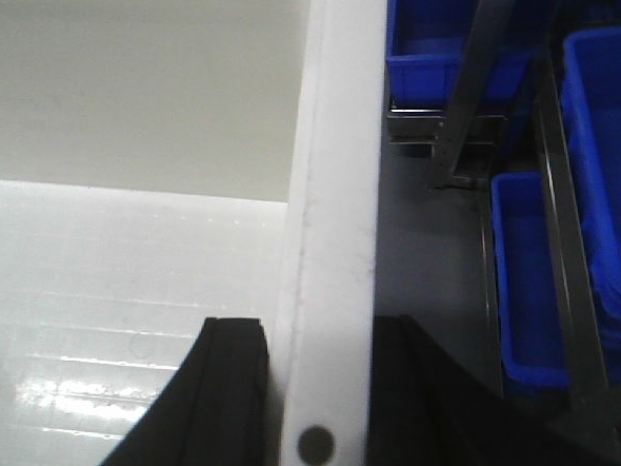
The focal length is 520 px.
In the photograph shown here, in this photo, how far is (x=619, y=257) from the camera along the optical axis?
590 mm

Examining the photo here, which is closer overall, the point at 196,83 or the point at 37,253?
the point at 196,83

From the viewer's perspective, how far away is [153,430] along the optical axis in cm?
7.9

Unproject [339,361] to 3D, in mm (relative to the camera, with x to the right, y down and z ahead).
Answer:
(5, 22, 90)

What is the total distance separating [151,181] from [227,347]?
24.1 centimetres

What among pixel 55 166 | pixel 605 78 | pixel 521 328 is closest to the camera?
pixel 55 166

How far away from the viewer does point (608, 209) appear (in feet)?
2.057

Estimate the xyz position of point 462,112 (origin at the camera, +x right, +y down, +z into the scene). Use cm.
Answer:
(32.8, -26.0, 112.0)

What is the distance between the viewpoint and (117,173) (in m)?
0.310

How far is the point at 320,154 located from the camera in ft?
0.359

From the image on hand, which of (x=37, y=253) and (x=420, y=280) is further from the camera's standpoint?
(x=420, y=280)

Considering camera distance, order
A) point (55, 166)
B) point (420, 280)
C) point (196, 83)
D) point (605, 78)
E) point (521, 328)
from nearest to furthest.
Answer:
point (196, 83) < point (55, 166) < point (605, 78) < point (521, 328) < point (420, 280)

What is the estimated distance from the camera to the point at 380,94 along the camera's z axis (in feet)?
0.383

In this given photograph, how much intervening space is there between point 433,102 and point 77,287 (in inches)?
41.16

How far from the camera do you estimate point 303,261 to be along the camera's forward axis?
0.327 feet

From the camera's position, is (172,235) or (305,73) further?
(172,235)

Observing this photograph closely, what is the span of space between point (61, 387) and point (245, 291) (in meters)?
0.119

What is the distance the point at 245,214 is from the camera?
33.2cm

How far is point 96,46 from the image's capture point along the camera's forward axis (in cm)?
22.4

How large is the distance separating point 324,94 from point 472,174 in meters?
1.286

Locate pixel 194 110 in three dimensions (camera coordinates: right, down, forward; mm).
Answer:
(-56, -59, 249)

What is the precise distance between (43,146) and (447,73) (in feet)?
3.243
